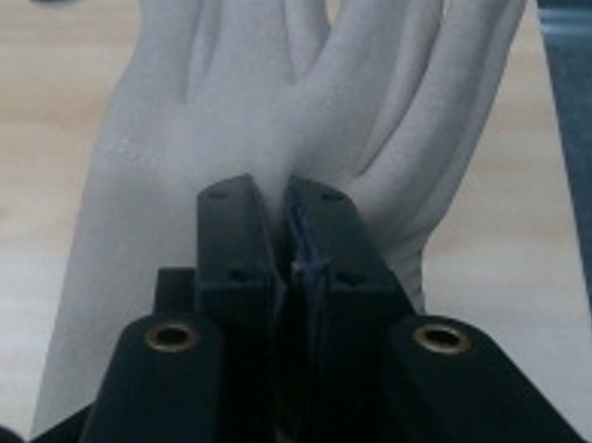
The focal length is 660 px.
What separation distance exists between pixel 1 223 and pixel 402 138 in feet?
0.678

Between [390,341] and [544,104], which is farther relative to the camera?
[544,104]

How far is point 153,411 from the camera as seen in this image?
0.060 meters

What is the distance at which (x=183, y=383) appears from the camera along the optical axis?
64 millimetres

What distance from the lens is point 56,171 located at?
0.281 meters

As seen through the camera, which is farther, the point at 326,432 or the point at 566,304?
the point at 566,304

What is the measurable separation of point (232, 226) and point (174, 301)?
0.013m

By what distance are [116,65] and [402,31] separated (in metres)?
0.229

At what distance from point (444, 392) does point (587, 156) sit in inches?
42.16

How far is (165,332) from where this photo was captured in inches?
2.83

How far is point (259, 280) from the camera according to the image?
0.078 meters

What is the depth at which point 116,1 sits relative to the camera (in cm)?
34.9

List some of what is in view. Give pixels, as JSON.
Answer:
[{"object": "glove", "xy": [289, 71]}]

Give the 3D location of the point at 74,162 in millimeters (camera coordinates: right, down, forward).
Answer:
(-99, -26, 284)

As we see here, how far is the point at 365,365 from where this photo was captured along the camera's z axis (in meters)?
0.079

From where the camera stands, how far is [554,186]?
26.9cm

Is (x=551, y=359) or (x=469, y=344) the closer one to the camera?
(x=469, y=344)

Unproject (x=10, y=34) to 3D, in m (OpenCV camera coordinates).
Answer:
(-0.155, -0.102, 0.338)
